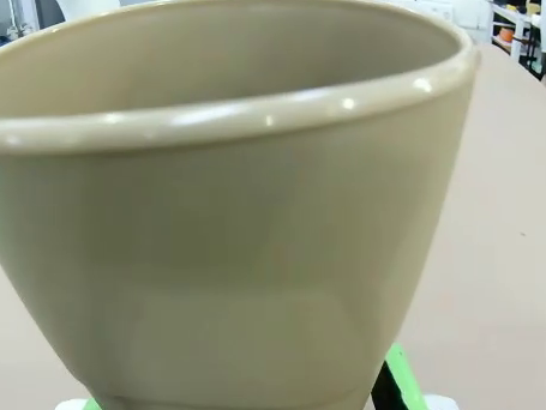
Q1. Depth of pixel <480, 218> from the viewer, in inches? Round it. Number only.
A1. 11

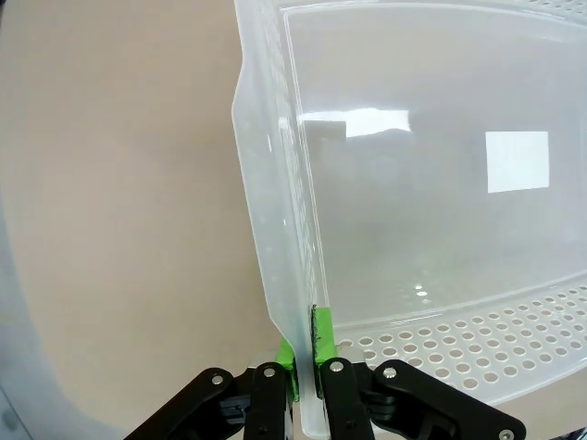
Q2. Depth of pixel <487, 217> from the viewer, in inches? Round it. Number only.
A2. 7

